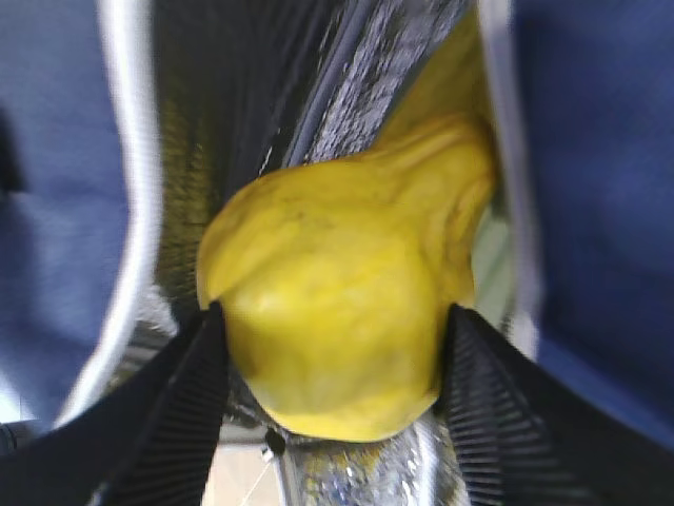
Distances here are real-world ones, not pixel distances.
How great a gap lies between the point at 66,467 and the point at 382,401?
65mm

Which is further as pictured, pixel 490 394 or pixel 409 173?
pixel 409 173

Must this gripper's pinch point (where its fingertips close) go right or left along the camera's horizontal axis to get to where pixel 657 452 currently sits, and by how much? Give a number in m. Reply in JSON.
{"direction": "right", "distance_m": 0.041}

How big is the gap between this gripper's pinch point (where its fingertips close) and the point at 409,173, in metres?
0.045

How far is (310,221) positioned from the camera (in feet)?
0.370

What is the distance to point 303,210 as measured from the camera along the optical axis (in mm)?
114

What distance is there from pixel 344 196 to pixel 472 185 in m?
0.038

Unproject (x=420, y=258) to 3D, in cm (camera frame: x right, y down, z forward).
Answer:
(1.8, 0.6, 11.4)

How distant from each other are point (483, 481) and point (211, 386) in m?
0.053

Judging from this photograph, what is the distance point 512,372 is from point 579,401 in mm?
11

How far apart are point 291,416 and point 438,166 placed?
70 mm

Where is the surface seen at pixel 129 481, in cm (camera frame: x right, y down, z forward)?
(-2.6, 3.0, 6.3)

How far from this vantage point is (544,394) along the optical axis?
8.1 cm

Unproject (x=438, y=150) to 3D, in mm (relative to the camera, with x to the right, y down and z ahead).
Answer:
(26, -22, 135)

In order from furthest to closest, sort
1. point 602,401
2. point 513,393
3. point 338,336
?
point 602,401 > point 338,336 > point 513,393

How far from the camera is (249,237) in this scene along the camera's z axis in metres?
0.115

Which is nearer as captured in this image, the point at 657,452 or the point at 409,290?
the point at 657,452

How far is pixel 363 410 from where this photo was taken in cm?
11.2

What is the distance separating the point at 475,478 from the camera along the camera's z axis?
9.9 centimetres

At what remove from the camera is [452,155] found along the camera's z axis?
0.445ft

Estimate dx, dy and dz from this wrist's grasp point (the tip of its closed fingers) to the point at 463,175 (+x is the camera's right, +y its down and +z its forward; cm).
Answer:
(3.4, -4.1, 1.3)

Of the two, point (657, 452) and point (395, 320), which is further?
point (395, 320)

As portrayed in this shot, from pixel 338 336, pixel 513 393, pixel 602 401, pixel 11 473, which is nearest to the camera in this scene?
pixel 11 473

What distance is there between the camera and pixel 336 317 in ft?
0.351

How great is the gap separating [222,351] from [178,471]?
1.13 inches

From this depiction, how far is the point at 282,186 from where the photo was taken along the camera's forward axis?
121mm
